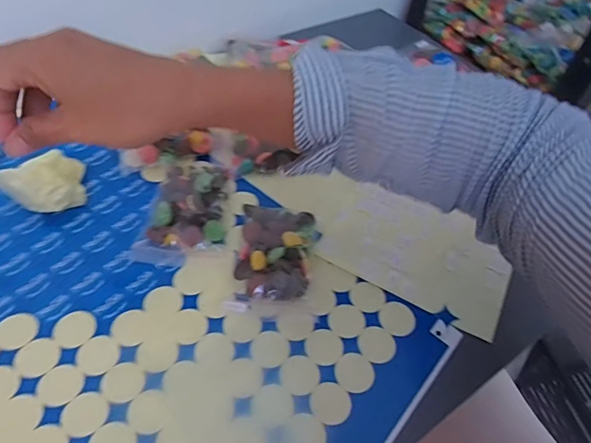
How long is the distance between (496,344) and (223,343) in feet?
0.73

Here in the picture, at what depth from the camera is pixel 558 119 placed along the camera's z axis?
0.30 meters

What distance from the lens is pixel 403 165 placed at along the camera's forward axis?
0.30m

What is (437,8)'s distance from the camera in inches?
27.14

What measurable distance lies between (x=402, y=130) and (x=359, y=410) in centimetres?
20.2

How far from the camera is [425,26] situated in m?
0.72

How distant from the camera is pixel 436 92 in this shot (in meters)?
0.28

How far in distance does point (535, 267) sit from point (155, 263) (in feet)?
0.95

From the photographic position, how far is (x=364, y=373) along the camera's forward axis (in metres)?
0.34

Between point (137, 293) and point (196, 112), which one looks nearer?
point (196, 112)

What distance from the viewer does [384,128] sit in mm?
279

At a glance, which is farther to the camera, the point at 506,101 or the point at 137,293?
the point at 137,293

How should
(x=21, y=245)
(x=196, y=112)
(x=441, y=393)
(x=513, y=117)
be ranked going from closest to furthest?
(x=196, y=112), (x=513, y=117), (x=441, y=393), (x=21, y=245)

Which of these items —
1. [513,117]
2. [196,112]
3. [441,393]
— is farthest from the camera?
[441,393]

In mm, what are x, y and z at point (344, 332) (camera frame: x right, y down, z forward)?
(40, 90, 362)

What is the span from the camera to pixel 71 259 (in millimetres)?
382

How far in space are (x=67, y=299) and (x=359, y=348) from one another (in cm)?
23.8

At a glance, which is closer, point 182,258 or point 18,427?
point 18,427

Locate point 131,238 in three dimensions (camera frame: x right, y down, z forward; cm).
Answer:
(-14.5, 1.5, 39.6)

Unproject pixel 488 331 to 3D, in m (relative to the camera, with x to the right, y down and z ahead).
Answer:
(0.160, 0.091, 0.372)

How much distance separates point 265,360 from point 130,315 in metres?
0.11

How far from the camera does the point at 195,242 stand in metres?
0.40

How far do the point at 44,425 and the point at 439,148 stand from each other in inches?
12.51
